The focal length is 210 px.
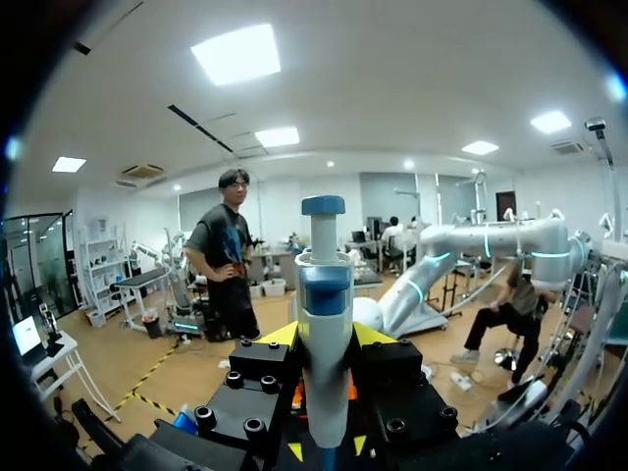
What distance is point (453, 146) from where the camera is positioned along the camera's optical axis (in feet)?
10.176

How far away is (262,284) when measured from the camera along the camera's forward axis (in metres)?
3.686

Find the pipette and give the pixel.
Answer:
(325, 294)

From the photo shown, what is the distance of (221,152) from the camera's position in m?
2.957

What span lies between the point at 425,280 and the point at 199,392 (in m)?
1.921

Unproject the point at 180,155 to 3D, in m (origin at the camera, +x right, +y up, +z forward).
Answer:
(-2.334, 1.464, 2.556)

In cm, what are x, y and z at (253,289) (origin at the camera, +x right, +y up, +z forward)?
(-126.3, -79.8, 355.1)

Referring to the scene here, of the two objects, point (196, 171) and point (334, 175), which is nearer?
point (196, 171)

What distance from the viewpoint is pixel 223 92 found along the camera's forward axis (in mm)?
1391

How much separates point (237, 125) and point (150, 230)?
3969 millimetres

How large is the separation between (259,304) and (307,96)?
311.7 centimetres

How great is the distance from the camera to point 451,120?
205.3 centimetres

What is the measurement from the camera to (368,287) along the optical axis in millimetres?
1746

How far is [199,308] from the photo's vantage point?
2.352m

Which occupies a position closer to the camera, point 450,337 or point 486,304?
point 450,337

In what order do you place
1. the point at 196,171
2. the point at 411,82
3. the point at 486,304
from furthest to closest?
1. the point at 196,171
2. the point at 486,304
3. the point at 411,82

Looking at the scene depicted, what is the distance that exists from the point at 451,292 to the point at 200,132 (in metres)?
4.517

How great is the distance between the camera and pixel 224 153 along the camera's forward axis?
302.6 centimetres
